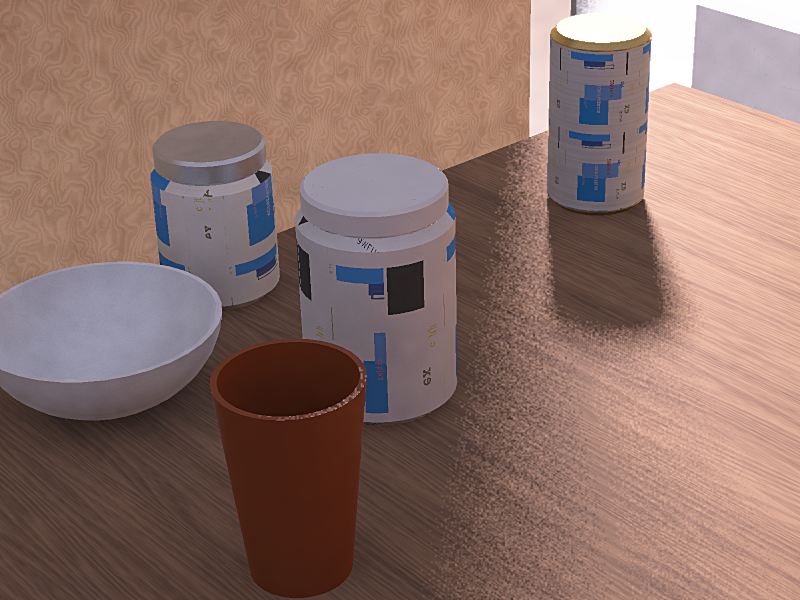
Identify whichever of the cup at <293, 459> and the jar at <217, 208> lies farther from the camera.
the jar

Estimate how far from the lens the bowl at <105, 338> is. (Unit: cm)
94.1 cm

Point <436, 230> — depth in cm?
82.6 cm

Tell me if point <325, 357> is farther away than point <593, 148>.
no

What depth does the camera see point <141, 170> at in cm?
120.5 cm

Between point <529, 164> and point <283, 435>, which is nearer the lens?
point <283, 435>

